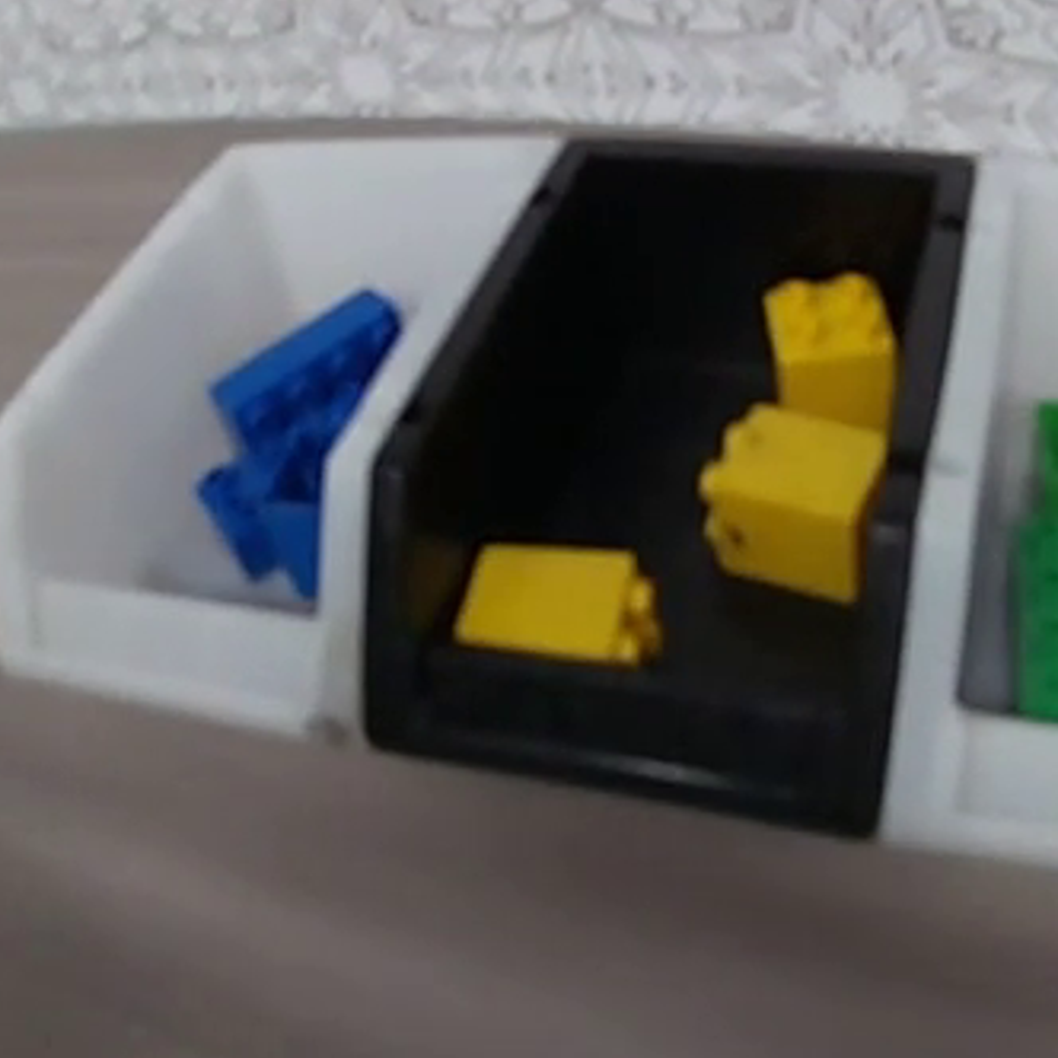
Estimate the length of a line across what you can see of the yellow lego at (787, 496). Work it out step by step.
True span: about 4.5 cm
Endpoints: (768, 581), (807, 414)
Span in pixels = sqrt((807 - 768)^2 + (581 - 414)^2) = 171 px
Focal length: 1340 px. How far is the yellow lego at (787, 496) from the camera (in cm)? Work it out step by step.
Depth = focal length * true span / span in pixels = 1340 * 4.5 / 171 = 35.3 cm
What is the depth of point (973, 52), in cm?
47.7
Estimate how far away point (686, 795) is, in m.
0.285
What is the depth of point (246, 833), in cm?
33.0
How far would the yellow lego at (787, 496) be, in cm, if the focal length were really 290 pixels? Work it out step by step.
Depth = focal length * true span / span in pixels = 290 * 4.5 / 171 = 7.6 cm
